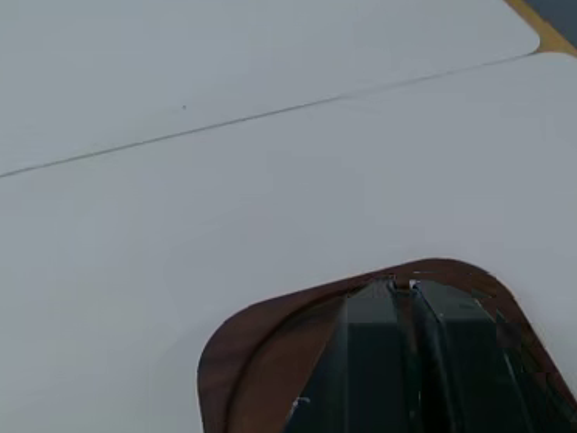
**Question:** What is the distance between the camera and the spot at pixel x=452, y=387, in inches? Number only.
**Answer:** 2.4

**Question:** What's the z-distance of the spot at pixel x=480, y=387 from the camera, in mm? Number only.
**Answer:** 61

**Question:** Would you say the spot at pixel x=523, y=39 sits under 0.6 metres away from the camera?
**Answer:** Yes.

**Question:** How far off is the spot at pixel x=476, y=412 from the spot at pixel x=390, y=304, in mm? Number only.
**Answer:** 24

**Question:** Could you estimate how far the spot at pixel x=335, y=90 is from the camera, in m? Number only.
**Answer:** 0.253

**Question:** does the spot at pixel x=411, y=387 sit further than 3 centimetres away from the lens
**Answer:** Yes.

